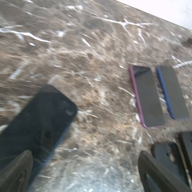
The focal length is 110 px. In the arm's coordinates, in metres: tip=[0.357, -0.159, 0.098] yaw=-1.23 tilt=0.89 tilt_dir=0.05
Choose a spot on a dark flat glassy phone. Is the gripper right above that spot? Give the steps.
Dark flat glassy phone: pixel (32, 129)
Going straight down, the gripper lands at: (64, 150)
Error right in the image ~ -0.051 m
Error up in the image ~ 0.028 m
Image right, in the arm's axes = (cos(yaw), sin(yaw)) = (cos(-1.23), sin(-1.23)) = (0.334, -0.942)
Image up, in the arm's axes = (-sin(yaw), cos(yaw)) = (0.942, 0.334)
Move = error right * image right + error up * image up = -0.051 * (0.334, -0.942) + 0.028 * (0.942, 0.334) = (0.009, 0.057) m
Goal = tip + move = (0.357, -0.159) + (0.009, 0.057) = (0.366, -0.102) m
Length of the move = sqrt(0.009**2 + 0.057**2) = 0.058 m
Lined up (within 0.02 m)? 0.058 >= 0.02, so no
